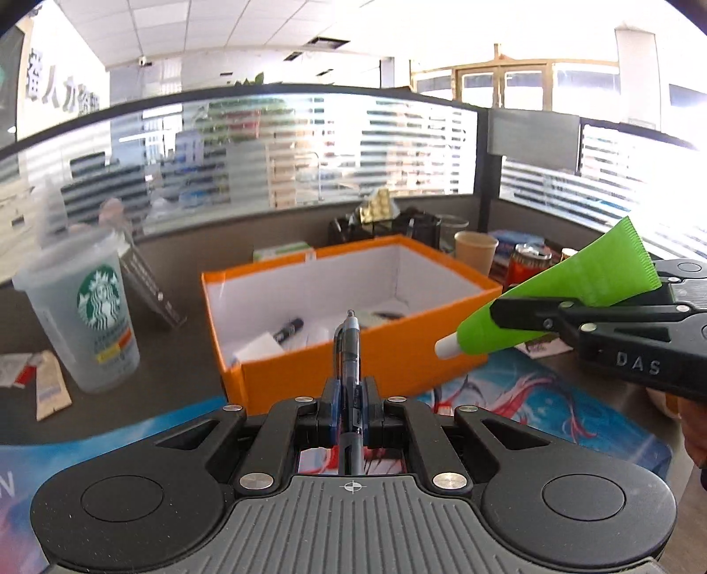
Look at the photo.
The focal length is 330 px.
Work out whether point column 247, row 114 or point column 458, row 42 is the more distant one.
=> point column 458, row 42
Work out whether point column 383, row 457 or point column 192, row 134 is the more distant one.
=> point column 192, row 134
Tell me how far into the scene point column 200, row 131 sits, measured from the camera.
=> approximately 407 mm
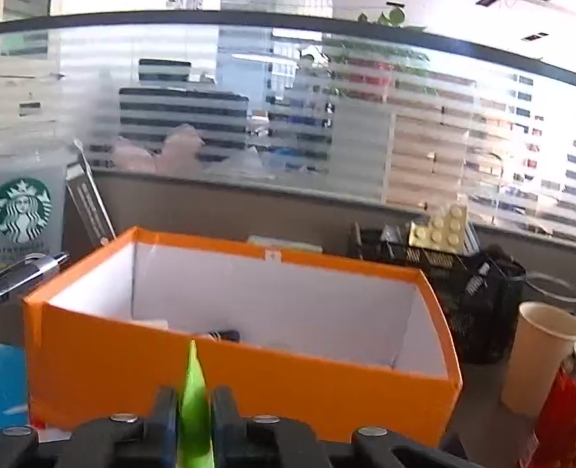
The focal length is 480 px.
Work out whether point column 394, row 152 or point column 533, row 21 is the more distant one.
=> point column 533, row 21
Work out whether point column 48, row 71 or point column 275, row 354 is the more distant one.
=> point column 48, row 71
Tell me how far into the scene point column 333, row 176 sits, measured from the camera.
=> approximately 590 mm
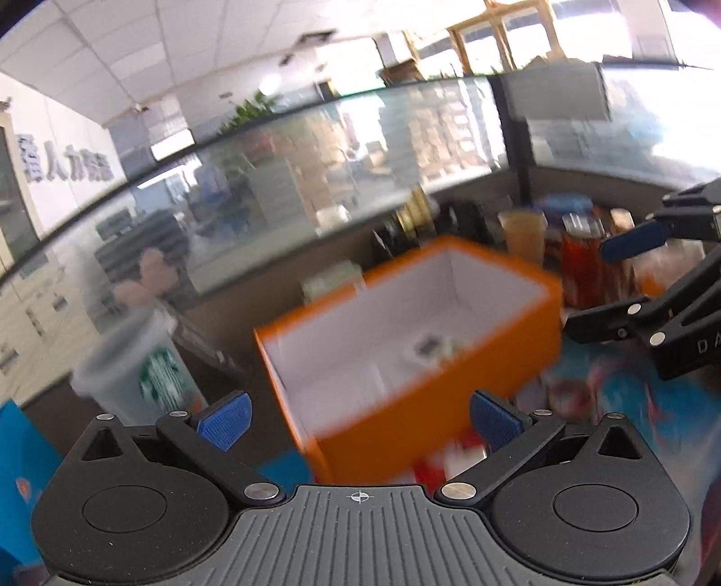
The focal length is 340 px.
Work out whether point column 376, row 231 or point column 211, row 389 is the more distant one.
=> point column 376, row 231
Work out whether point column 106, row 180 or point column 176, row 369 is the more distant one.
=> point column 106, row 180
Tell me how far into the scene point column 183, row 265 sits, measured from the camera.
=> approximately 458 mm
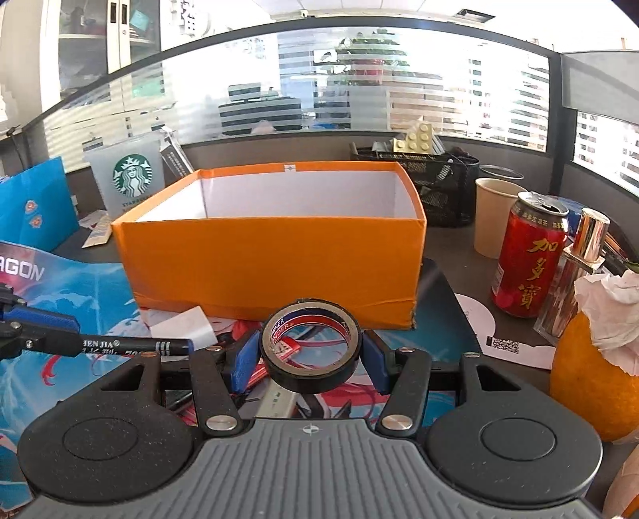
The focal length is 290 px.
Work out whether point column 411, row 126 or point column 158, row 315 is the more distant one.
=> point column 411, row 126
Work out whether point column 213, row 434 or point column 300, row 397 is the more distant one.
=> point column 300, row 397
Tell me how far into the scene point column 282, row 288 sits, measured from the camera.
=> approximately 238 mm
